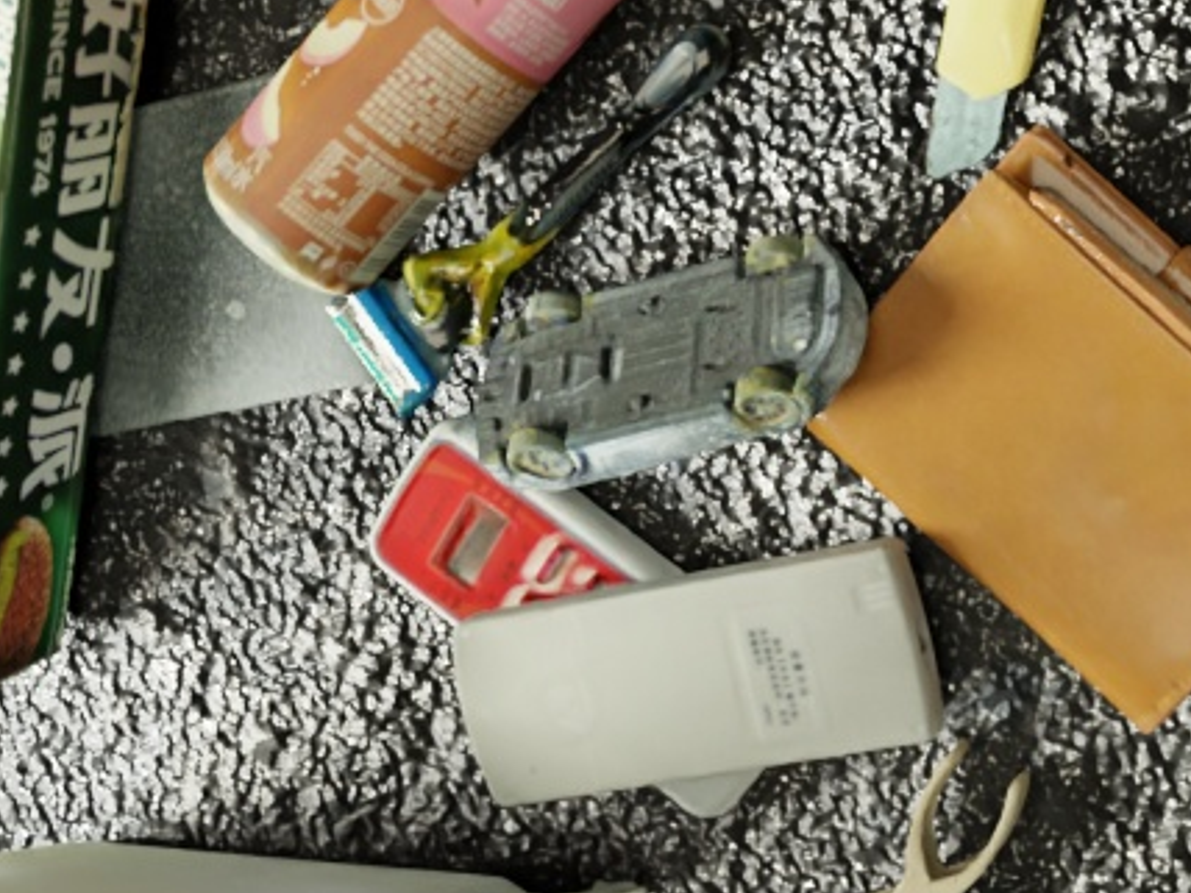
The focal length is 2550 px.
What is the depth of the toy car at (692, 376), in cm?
70.0
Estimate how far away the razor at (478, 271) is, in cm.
72.2
